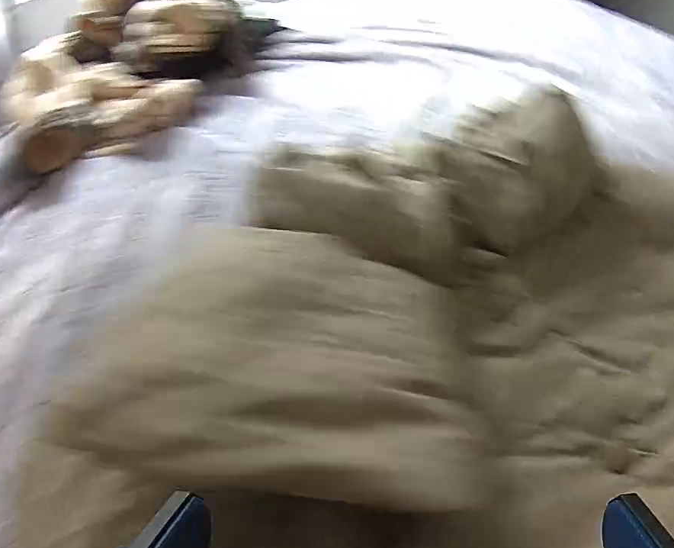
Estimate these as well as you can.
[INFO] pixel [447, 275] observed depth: 26 cm.
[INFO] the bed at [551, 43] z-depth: 66 cm.
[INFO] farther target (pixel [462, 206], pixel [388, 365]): Pixel [462, 206].
